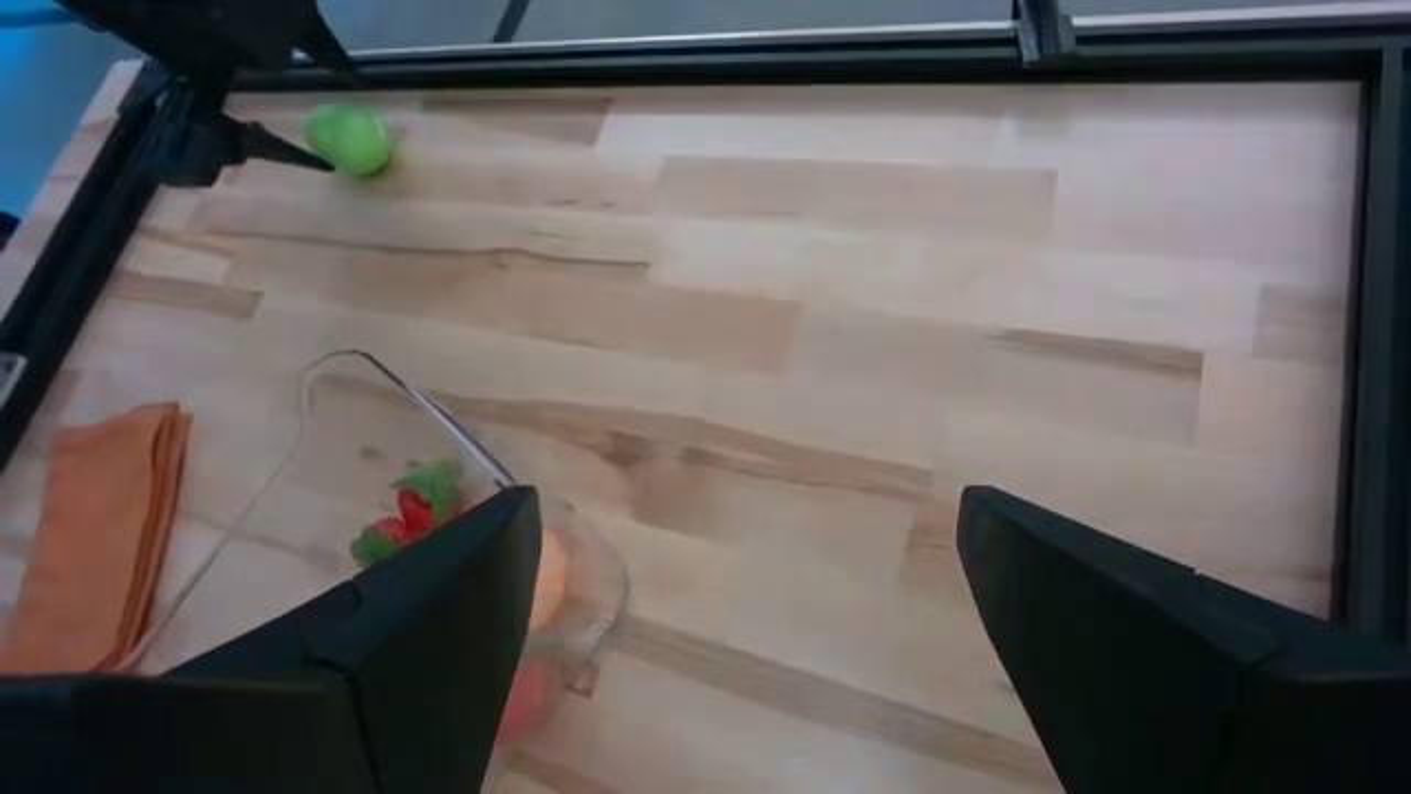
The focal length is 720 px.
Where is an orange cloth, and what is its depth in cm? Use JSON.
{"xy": [115, 462], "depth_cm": 50.6}
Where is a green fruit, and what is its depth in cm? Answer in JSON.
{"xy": [345, 133], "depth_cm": 50.7}
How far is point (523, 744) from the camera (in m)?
0.349
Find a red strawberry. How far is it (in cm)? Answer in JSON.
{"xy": [413, 517], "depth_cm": 38.1}
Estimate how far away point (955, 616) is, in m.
0.305
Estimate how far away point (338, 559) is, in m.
0.426
